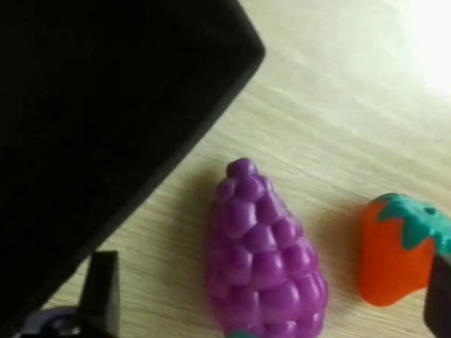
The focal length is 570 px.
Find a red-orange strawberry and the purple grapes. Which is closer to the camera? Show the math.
Red-orange strawberry: at (388, 264), depth ≈ 23.7 cm
Purple grapes: at (269, 273), depth ≈ 20.5 cm
Comparison: 20.5 < 23.7
Closer: purple grapes
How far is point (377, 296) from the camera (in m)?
0.249
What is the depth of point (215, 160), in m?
0.231
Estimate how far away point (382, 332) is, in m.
0.274
